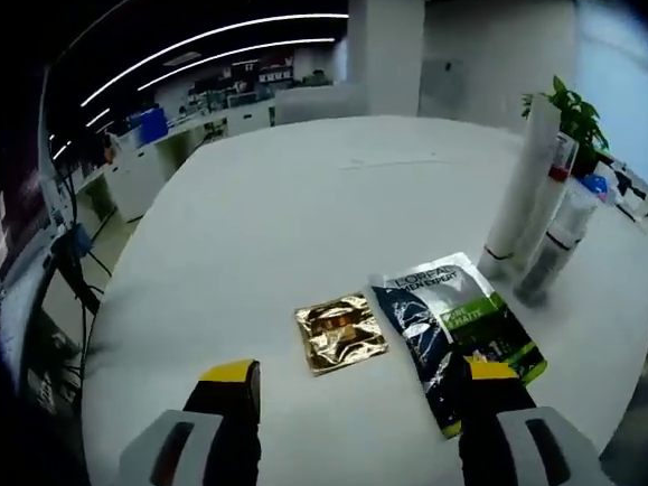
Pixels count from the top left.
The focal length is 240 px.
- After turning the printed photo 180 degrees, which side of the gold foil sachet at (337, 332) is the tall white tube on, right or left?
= left
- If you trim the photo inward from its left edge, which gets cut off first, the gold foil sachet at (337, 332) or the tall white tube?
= the gold foil sachet
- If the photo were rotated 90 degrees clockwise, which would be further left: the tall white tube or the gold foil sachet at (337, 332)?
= the gold foil sachet
